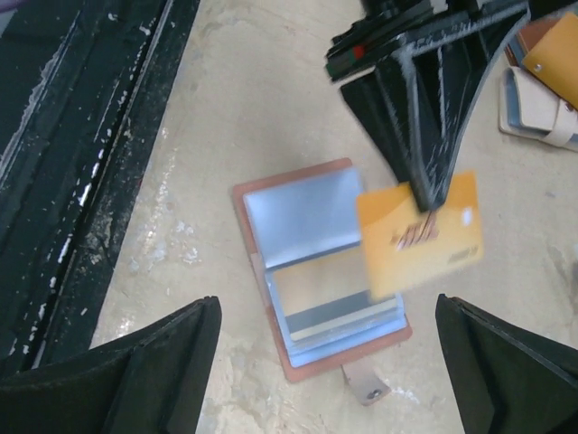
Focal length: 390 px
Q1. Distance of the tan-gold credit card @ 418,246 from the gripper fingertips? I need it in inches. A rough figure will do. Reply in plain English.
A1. Straight-line range from the fingertips to the tan-gold credit card @ 418,246: 3 in.

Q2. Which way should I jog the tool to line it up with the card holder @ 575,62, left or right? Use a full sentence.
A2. To center on the card holder @ 575,62, the arm must translate right.

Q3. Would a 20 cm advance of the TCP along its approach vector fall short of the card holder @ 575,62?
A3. yes

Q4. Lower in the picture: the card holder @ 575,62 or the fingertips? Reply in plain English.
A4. In the picture, the fingertips appear lower than the card holder @ 575,62.

